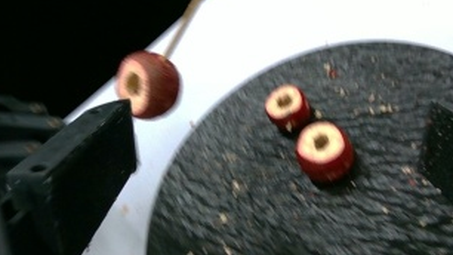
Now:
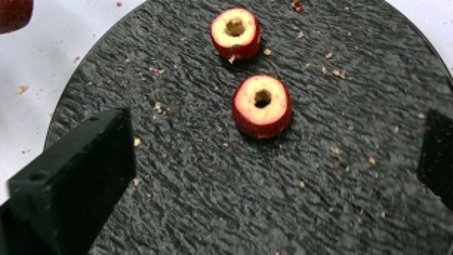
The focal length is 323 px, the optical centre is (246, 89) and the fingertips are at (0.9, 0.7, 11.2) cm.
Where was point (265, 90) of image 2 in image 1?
[321, 134]
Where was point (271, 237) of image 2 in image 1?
out of view
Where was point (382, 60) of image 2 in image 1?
[420, 83]
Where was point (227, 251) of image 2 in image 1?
out of view
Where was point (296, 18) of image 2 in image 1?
[334, 82]
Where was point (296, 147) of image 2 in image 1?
[368, 179]
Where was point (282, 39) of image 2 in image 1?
[327, 101]
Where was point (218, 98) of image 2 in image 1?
[286, 163]
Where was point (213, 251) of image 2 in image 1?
out of view
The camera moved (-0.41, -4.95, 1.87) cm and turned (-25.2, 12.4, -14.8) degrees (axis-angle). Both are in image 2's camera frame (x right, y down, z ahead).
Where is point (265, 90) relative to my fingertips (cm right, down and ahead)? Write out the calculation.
Same point in image 1: (321, 134)
Lens distortion: small
Without the rotation = (321, 134) rotated by (25.2, -12.4, 14.8) degrees = (255, -1)
Shift in y = -1 - 90 = -91 px
Pixels from centre = -1 - 89 = -90 px
Depth = (focal length * move down - pixels from centre * move ahead) / shift = (323 * (-4.95) - (-90) * 1.87) / (-91) = (-1598.85 - (-168.3)) / (-91) = -1430.55 / (-91) = 15.7 cm
Right of the camera = (x - centre x) * depth / focal length = (265 - 246) * 15.7 / 323 = 0.9 cm
Down from the camera = (y - centre y) * depth / focal length = (90 - 89) * 15.7 / 323 = 0.0 cm
From the fingertips = (right, down, depth) - fingertips = (0.9, 0.0, 15.7) - (0.9, 0.7, 11.2) = (0.0, -0.7, 4.5) cm
Is that point where the fingertips would close? no
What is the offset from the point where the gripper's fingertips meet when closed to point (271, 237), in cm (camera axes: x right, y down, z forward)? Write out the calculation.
Same point in image 1: out of view, so can't triangulate
Depth by eye: about 14.2 cm
Right of the camera = (x - centre x) * depth / focal length = (271 - 246) * 14.2 / 323 = 1.1 cm
Down from the camera = (y - centre y) * depth / focal length = (237 - 89) * 14.2 / 323 = 6.5 cm
From the fingertips = (right, down, depth) - fingertips = (1.1, 6.5, 14.2) - (0.9, 0.7, 11.2) = (0.2, 5.8, 3.0) cm
Is that point where the fingertips would close? no
